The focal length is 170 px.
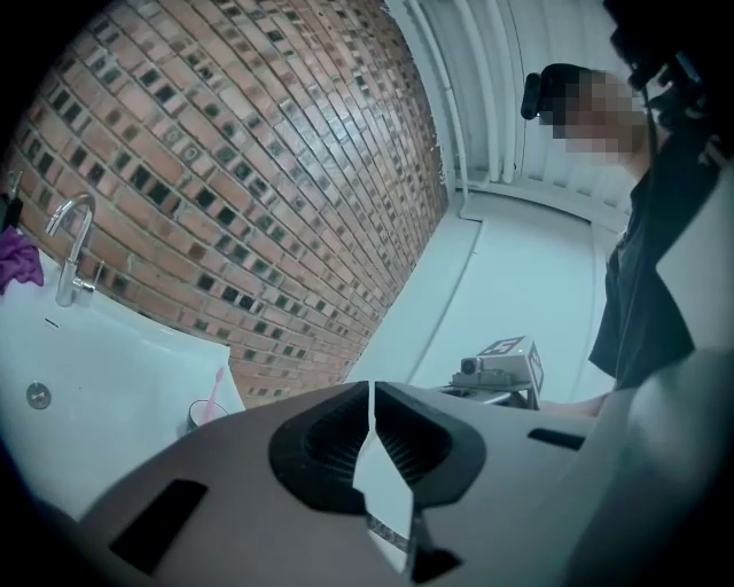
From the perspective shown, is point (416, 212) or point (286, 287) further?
point (416, 212)

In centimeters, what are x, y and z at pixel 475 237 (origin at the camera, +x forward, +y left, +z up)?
(123.5, -84.2, 47.5)

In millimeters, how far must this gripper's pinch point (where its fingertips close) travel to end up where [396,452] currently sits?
48

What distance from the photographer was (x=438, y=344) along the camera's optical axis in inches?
40.83

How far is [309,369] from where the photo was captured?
855 mm

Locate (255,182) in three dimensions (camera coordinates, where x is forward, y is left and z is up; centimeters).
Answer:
(38.9, 33.1, 32.7)

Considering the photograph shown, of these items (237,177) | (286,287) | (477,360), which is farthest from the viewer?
(286,287)

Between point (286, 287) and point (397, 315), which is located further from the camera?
point (397, 315)

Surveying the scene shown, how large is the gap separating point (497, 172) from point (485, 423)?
176.3cm

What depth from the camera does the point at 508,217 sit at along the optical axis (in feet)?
3.866

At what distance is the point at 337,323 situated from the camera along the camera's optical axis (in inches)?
35.46

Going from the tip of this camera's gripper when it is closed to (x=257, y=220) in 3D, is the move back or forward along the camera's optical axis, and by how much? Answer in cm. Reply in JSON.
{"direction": "forward", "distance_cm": 33.1}

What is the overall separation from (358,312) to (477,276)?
864 millimetres

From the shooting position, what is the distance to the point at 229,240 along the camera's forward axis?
1.316 feet

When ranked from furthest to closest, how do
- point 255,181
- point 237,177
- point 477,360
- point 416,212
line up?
point 416,212, point 255,181, point 237,177, point 477,360

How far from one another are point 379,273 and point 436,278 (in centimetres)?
49.4

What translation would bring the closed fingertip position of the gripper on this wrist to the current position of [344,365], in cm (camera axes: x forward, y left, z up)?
(99.4, 18.3, -40.5)

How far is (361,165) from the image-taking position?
63.2 centimetres

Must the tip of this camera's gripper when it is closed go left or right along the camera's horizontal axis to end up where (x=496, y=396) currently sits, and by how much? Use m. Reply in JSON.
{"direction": "right", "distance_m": 0.111}

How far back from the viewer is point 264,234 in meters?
0.473

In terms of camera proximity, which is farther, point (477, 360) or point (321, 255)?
point (321, 255)

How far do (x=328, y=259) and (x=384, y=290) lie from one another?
520 millimetres

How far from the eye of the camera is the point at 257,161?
36.4cm

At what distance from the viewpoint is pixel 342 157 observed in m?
0.554

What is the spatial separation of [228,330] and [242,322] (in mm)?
54

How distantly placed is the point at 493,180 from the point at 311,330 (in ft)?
5.881

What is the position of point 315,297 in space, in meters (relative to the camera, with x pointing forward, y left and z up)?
(0.727, 0.237, -0.004)
